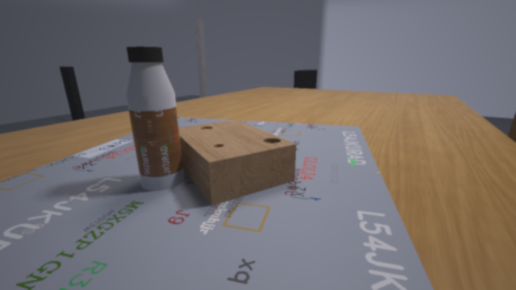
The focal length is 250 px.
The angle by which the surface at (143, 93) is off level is 74°.
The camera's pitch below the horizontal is 18°.
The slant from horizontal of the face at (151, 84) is 72°.
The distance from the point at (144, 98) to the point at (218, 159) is 0.086 meters.
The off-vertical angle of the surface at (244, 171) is 0°.
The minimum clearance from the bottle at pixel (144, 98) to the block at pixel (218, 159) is 0.005 meters.
